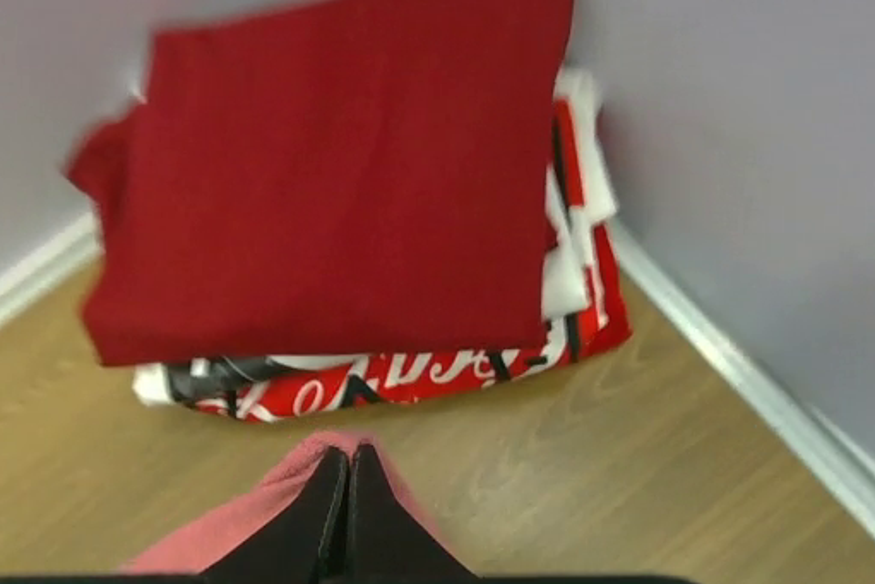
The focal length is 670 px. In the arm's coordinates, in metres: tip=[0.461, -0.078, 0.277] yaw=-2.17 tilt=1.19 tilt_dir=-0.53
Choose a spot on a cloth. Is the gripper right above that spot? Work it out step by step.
Cloth: pixel (329, 148)
Where the gripper would land: (447, 540)
Offset right in the picture ≈ -0.043 m
Offset up in the picture ≈ 0.191 m
Picture right, in the arm's axes = (cos(yaw), sin(yaw)) = (cos(-2.17), sin(-2.17)) = (-0.564, -0.826)
Picture up, in the arm's axes = (-sin(yaw), cos(yaw)) = (0.826, -0.564)
Move = offset right · picture right + offset up · picture up = -0.043 · (-0.564, -0.826) + 0.191 · (0.826, -0.564) = (0.182, -0.072) m
New position = tip + move = (0.461, -0.078) + (0.182, -0.072) = (0.643, -0.150) m
Length of the move = √(0.182² + (-0.072)²) = 0.196 m
Lined up (within 0.02 m)? 0.196 ≥ 0.02, so no
